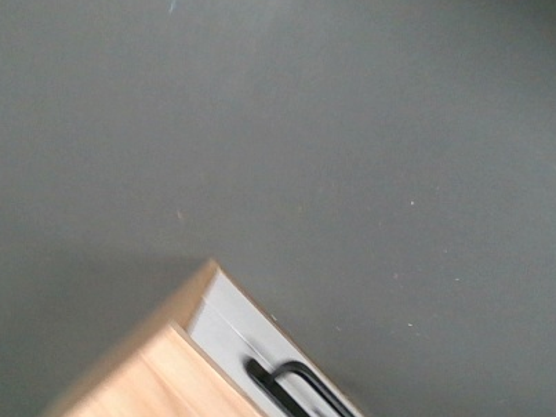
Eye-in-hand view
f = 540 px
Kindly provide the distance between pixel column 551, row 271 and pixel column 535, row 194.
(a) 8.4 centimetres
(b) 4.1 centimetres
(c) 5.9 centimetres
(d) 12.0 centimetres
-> a
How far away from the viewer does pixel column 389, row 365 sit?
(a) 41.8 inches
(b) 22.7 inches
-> b
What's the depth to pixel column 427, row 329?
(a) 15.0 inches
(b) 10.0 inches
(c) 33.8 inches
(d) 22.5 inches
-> d
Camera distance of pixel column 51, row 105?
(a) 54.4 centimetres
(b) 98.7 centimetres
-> a
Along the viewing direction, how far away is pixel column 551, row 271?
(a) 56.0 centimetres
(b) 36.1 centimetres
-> a
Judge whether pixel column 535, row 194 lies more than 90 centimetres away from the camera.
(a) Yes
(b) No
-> b
